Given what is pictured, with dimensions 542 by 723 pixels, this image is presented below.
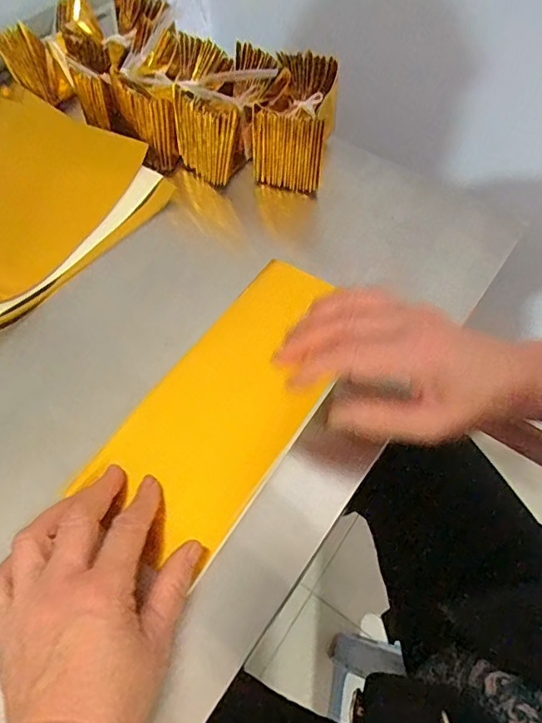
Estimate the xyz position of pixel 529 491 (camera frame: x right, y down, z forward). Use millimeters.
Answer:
(581, 293, 1130)

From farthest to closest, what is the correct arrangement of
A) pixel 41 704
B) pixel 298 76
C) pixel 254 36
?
pixel 254 36
pixel 298 76
pixel 41 704

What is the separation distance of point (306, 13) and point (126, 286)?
0.525 metres

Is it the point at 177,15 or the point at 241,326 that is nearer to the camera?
the point at 241,326

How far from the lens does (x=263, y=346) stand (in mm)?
427

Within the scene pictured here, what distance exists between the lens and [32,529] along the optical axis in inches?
11.44

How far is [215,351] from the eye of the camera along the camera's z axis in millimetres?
424

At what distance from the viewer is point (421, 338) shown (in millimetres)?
299

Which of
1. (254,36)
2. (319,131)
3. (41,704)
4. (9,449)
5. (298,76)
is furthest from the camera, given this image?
(254,36)

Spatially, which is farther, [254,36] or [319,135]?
[254,36]

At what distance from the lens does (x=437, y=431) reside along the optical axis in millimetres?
296

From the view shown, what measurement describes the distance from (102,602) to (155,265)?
320 mm

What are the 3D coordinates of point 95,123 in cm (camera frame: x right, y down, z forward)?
(-17.1, -23.1, 48.7)

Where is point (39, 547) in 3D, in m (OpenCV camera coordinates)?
(-0.130, 0.105, 0.283)

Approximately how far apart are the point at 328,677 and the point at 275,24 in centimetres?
108.4

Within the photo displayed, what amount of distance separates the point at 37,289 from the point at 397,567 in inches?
18.22

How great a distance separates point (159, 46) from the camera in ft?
1.586

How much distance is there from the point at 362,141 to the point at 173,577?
782 mm

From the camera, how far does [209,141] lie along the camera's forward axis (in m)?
0.444

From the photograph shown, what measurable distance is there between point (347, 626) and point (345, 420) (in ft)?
2.671

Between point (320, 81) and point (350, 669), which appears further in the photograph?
point (350, 669)

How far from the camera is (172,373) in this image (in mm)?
420

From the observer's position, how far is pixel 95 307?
456mm
